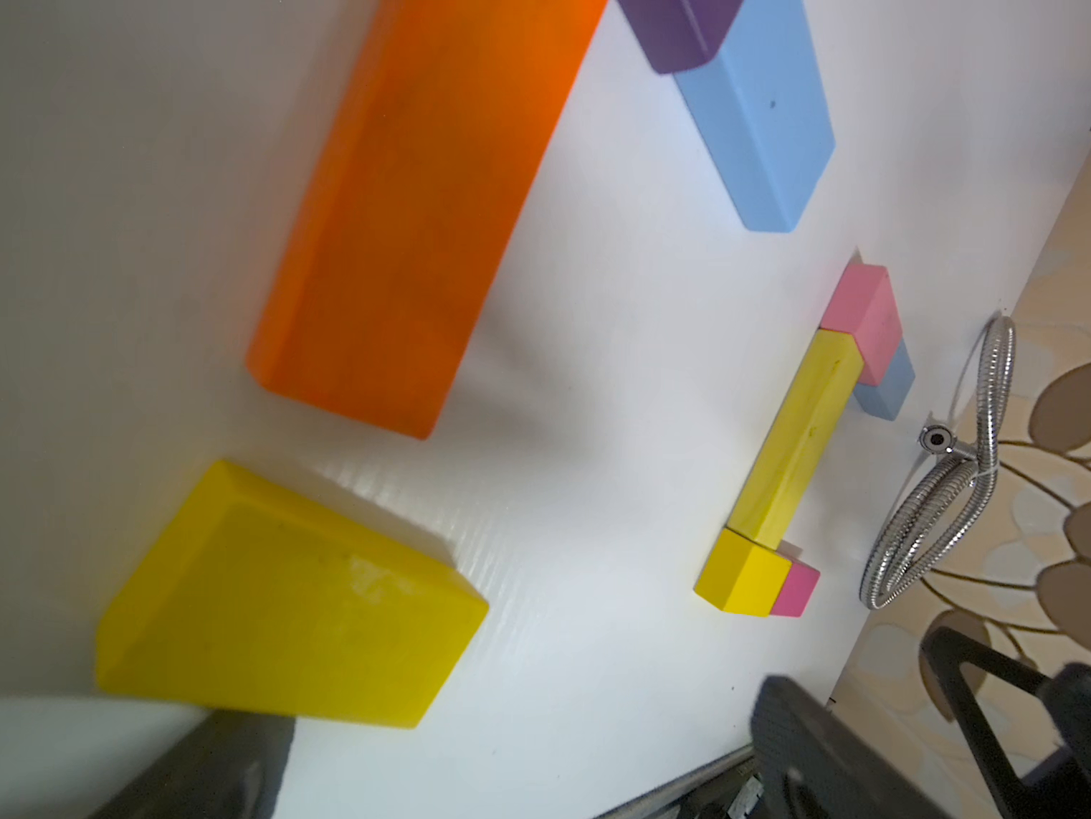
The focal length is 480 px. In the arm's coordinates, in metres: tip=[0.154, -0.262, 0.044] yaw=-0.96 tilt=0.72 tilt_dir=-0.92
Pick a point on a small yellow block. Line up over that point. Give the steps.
Small yellow block: at (282, 597)
Going straight down, the gripper lands at: (475, 646)
Error right in the picture ≈ -0.034 m
Error up in the picture ≈ 0.032 m
Picture right, in the arm's axes = (cos(yaw), sin(yaw)) = (cos(-0.96), sin(-0.96)) = (0.574, -0.819)
Picture up, in the arm's axes = (-sin(yaw), cos(yaw)) = (0.819, 0.574)
Move = error right * picture right + error up * picture up = -0.034 * (0.574, -0.819) + 0.032 * (0.819, 0.574) = (0.007, 0.046) m
Target = tip + move = (0.154, -0.262) + (0.007, 0.046) = (0.161, -0.216) m
Distance to move = sqrt(0.007^2 + 0.046^2) = 0.047 m
Lined up to begin with (within 0.02 m)? 0.047 >= 0.02, so no
